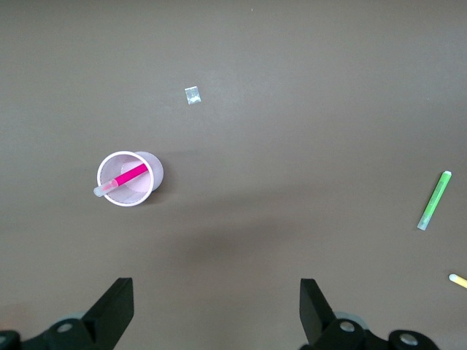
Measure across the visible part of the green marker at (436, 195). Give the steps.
True size ≈ 13.2 cm
Endpoints: (420, 229), (448, 171)
Size in pixels = √((448 − 420)² + (229 − 171)²) = 64 px
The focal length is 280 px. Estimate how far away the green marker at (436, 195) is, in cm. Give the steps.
Distance = focal length × true size ÷ size in pixels = 280 × 13.2 ÷ 64 = 57.8 cm
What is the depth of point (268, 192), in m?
0.570
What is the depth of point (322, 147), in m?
0.561
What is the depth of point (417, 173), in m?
0.581
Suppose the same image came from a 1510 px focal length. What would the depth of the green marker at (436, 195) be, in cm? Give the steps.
Distance = focal length × true size ÷ size in pixels = 1510 × 13.2 ÷ 64 = 311.4 cm
